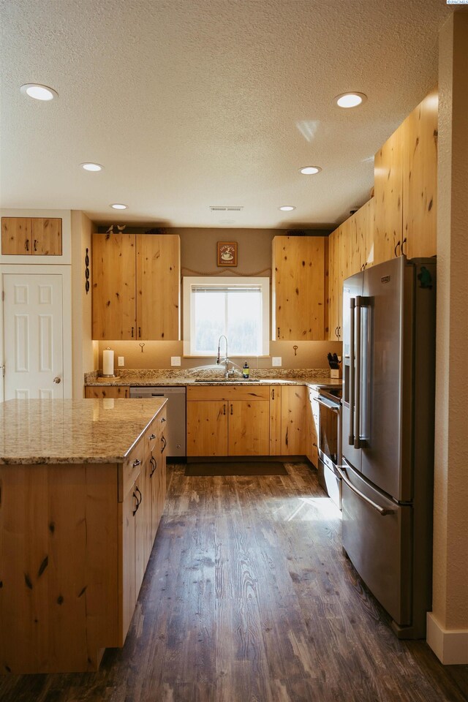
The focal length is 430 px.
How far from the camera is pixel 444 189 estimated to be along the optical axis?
5.84 feet

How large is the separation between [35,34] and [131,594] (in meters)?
2.45

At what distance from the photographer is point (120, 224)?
5.02 metres

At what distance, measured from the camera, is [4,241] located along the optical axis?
14.5ft

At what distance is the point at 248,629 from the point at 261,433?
271 cm

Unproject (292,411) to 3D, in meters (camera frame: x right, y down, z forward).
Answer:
(0.63, 0.65, 4.61)

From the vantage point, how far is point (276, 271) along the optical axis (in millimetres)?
4879

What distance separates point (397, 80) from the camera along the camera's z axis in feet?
7.10

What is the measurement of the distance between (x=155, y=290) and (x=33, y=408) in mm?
2356

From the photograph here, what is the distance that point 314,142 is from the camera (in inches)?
112

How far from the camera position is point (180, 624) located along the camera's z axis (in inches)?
78.2

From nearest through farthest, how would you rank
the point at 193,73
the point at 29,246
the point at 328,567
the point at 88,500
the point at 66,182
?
the point at 88,500, the point at 193,73, the point at 328,567, the point at 66,182, the point at 29,246

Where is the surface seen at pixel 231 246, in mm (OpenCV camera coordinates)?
(-31, -1258, 5129)

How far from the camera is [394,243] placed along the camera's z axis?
2.37 m

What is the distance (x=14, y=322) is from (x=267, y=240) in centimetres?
298

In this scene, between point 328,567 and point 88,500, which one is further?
point 328,567

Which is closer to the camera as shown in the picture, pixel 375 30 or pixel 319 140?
pixel 375 30

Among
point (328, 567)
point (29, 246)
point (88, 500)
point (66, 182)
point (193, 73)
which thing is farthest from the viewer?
point (29, 246)

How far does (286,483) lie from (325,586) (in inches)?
67.5

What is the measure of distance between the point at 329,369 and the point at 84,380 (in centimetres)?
284

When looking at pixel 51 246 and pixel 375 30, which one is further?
pixel 51 246

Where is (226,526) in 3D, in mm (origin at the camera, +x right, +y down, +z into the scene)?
(-55, 1251, 3043)

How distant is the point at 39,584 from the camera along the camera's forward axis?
5.37ft
